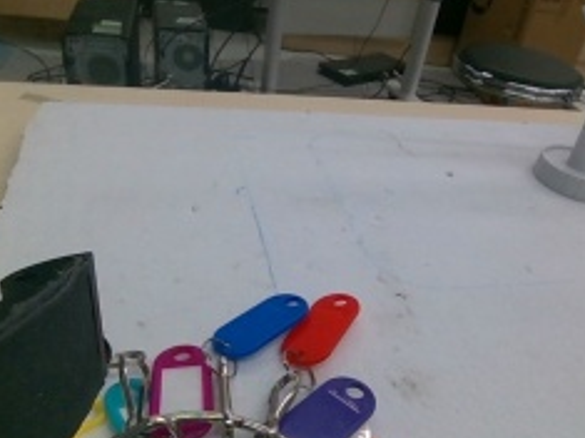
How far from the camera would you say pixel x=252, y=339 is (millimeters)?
Roughly 217 millimeters from the viewpoint.
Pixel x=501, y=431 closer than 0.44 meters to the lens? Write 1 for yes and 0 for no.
1
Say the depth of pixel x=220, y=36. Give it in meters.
The camera is 2.312 meters from pixel x=220, y=36.
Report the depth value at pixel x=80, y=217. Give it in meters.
I'd say 0.279 meters.
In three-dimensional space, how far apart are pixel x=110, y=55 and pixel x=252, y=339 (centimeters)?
About 144.4 centimeters.
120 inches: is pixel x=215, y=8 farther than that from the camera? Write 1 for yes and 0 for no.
0
